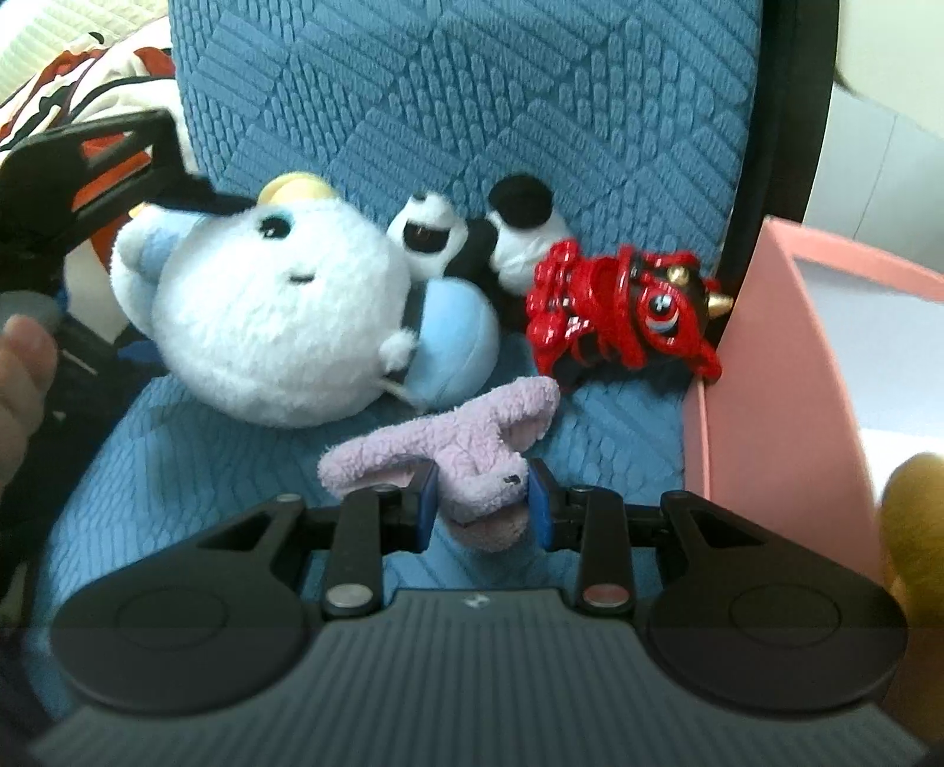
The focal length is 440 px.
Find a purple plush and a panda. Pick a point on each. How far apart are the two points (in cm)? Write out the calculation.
Purple plush: at (477, 443), depth ≈ 14.3 cm
Panda: at (496, 251), depth ≈ 22.1 cm
Difference across the image ≈ 8.6 cm
Depth difference = 22.1 − 14.3 = 7.8 cm
Straight-line distance = √(difference across the image² + depth difference²) = √(8.6² + 7.8²) = 11.6 cm
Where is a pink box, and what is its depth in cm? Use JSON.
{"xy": [827, 392], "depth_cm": 9.1}
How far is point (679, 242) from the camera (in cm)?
19.5
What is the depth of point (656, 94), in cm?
15.4
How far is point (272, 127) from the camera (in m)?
0.222
